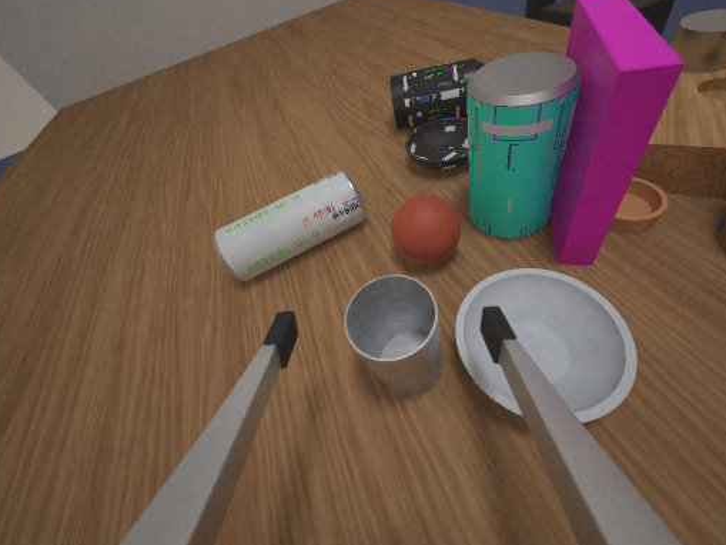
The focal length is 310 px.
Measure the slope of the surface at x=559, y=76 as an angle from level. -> 1°
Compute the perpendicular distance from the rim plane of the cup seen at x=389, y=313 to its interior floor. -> 6.6 centimeters
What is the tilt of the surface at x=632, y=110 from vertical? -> 0°
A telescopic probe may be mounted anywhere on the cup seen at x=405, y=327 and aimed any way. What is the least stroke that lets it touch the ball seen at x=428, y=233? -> 4.8 centimeters
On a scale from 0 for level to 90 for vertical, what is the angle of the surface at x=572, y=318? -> 43°
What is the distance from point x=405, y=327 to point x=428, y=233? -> 6.9 centimeters
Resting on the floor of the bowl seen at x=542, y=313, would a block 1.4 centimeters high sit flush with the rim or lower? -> yes
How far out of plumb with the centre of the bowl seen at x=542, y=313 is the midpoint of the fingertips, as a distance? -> 7.7 centimeters
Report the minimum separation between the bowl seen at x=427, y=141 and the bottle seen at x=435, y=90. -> 1.7 centimeters
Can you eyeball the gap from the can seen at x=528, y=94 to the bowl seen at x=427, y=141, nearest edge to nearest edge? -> 3.5 centimeters
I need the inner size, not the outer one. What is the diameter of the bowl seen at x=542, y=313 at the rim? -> 8.4 centimeters
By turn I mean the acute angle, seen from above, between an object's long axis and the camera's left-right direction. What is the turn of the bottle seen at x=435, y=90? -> 6°
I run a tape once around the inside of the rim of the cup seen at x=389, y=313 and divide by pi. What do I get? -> 4.7 centimeters
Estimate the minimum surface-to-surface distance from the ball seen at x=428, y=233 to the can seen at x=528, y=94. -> 1.8 centimeters
